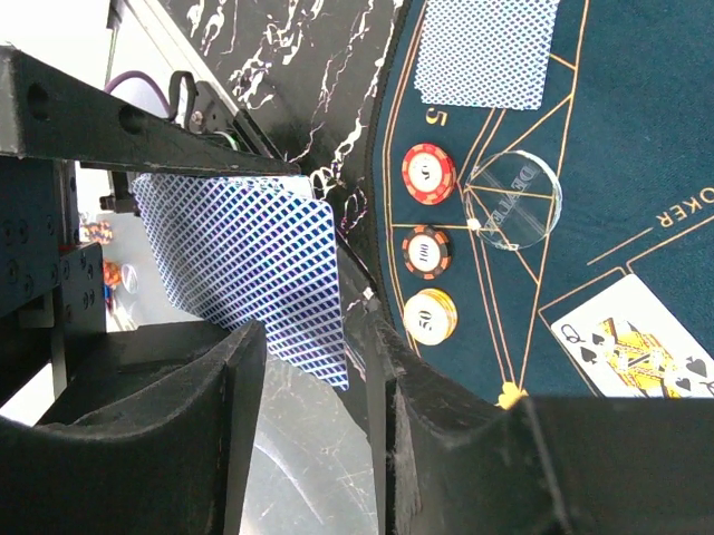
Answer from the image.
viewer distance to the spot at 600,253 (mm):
291
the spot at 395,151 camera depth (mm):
371
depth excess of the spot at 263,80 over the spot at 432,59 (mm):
131
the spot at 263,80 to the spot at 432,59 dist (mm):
197
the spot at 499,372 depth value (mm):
354
